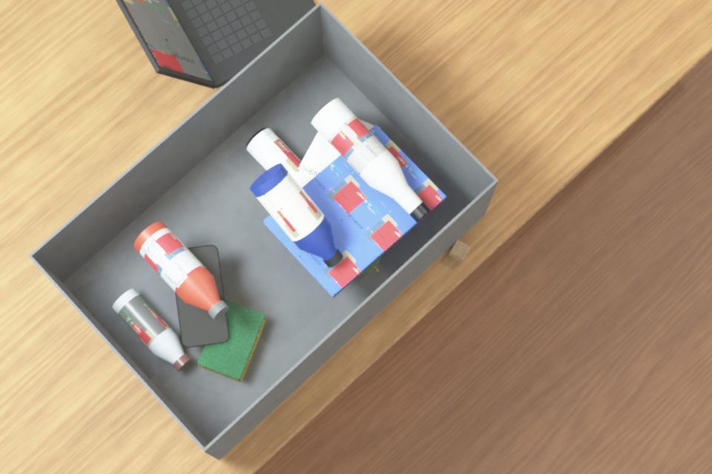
<question>what is distance between the bottle at (151,328) and the point at (244,224)
In metres, please.</question>
<answer>0.24</answer>
<question>Need depth of the point at (368,378) from the camera. In metres, please.</question>
<answer>2.77</answer>
<question>camera to the bottle at (151,328) distance pls
In metres, please.</question>
<answer>2.13</answer>
<question>Less than 3 m from the camera: is that where the point at (470,72) is? (Y/N)</question>
<answer>Y.</answer>
<question>what depth is the point at (552,141) at
In metres, please.</question>
<answer>2.25</answer>
<question>How far is the point at (552,141) from the block at (460,250) in metres?</question>
<answer>0.26</answer>
<question>What distance separates the block at (460,250) from the camera in metres?</question>
<answer>2.19</answer>
